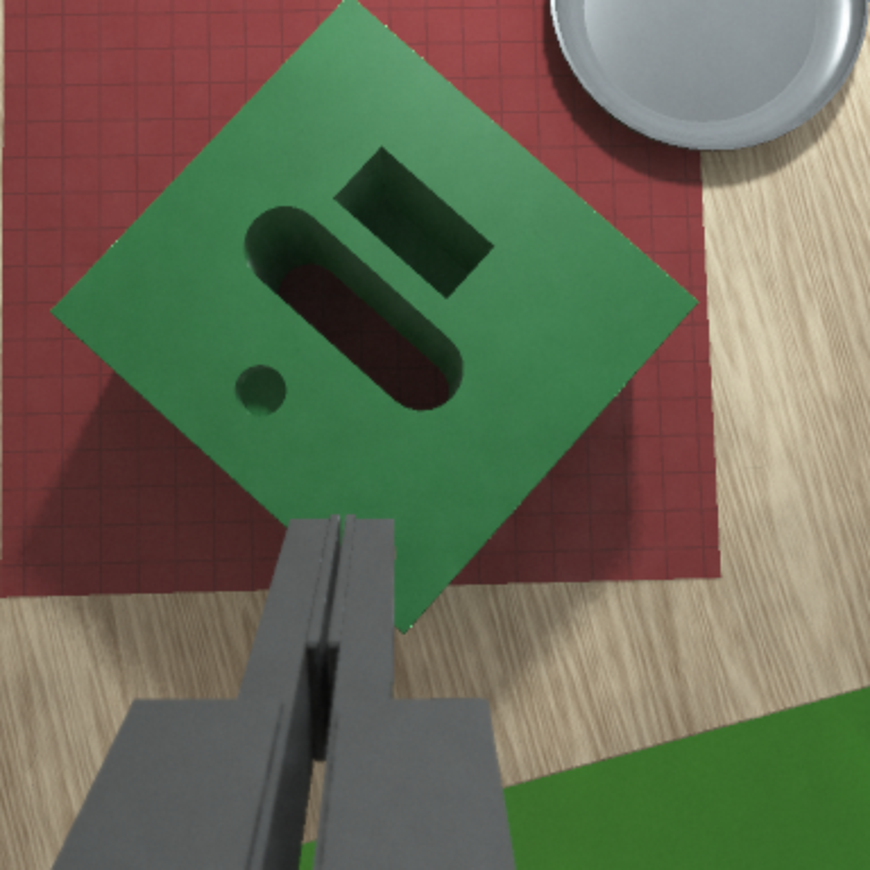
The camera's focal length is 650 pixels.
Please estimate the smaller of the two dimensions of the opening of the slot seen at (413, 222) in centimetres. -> ~2.8 centimeters
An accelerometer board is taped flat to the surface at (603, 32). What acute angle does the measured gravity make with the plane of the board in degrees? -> ~90 deg
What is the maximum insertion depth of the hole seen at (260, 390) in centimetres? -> ~1.0 centimeters
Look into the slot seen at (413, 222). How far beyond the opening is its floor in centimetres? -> ~5.0 centimeters
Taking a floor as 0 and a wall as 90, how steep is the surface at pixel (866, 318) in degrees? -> ~0 deg
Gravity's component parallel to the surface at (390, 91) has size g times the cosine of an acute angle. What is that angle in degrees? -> ~90 deg
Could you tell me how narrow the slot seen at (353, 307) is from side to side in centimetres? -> ~3.2 centimeters
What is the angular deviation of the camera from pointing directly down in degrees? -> ~4 deg
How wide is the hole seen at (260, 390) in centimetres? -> ~2.0 centimeters
